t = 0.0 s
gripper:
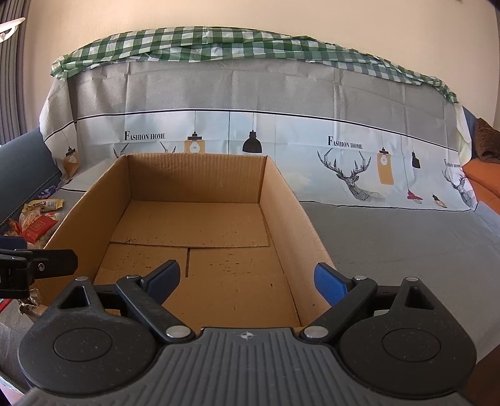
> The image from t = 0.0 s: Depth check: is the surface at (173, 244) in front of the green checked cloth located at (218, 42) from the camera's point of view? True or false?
True
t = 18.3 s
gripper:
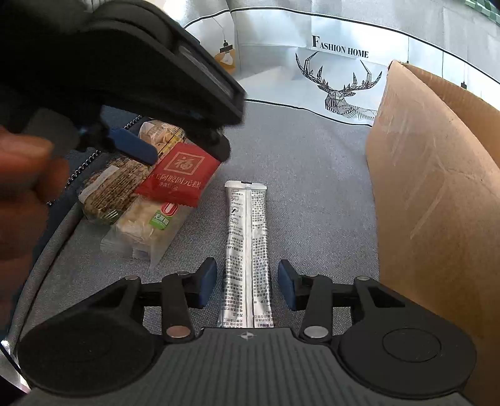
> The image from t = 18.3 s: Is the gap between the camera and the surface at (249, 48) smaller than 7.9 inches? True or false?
False
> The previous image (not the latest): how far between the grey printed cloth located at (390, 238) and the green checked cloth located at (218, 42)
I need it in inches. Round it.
Approximately 28 inches
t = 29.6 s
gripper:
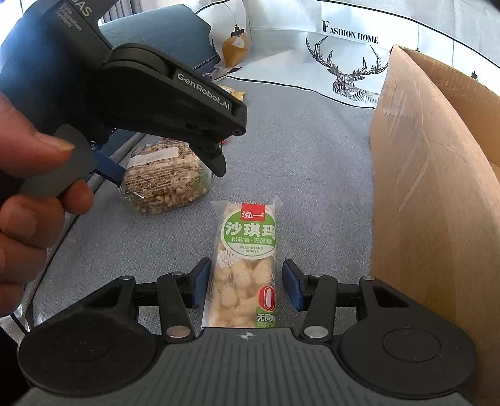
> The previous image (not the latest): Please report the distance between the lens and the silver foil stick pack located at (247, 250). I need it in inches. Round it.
Approximately 6 inches
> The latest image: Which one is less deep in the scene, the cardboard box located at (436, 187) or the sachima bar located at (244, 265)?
The cardboard box
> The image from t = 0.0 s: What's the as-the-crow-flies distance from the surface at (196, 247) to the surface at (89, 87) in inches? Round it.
Approximately 25 inches
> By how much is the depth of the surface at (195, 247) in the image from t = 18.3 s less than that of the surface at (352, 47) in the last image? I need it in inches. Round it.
7 inches
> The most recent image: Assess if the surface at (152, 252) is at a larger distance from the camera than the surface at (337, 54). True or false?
False
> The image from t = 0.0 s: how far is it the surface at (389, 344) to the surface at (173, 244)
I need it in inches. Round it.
Approximately 14 inches
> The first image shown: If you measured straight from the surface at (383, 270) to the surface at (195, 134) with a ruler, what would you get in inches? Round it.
Approximately 23 inches
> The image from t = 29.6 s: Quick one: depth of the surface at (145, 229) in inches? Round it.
Approximately 8 inches
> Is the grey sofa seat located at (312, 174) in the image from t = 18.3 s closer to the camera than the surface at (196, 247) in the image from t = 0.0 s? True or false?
True
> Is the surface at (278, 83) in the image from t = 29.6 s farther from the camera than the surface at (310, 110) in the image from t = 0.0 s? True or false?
False
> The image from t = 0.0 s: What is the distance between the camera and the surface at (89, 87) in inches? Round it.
Approximately 21 inches
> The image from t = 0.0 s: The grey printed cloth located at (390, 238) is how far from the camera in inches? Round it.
Approximately 18 inches
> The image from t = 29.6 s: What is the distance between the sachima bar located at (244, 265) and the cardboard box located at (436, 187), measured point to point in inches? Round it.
Approximately 4 inches
